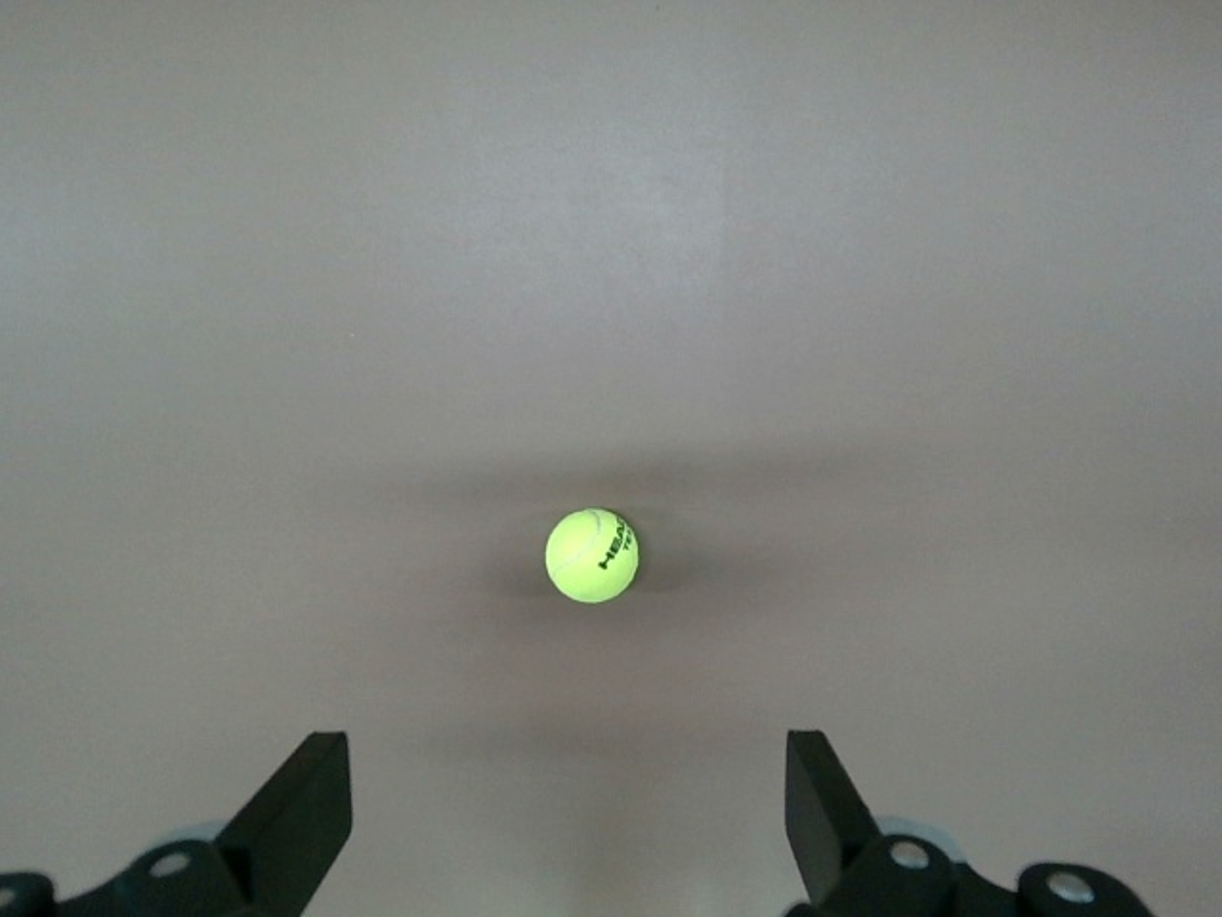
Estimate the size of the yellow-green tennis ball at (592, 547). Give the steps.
True size ≈ 6.2 cm
Opposite edges: (592, 509), (592, 602)
Size in the image = 602 - 509 = 93 px
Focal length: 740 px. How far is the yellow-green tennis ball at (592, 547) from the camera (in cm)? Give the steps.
Depth = focal length * true size / size in the image = 740 * 6.2 / 93 = 49.3 cm
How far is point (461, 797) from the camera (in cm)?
61.0
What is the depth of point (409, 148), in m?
0.510
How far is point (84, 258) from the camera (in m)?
0.532
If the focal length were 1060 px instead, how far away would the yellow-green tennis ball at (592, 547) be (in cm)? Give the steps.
Depth = focal length * true size / size in the image = 1060 * 6.2 / 93 = 70.7 cm
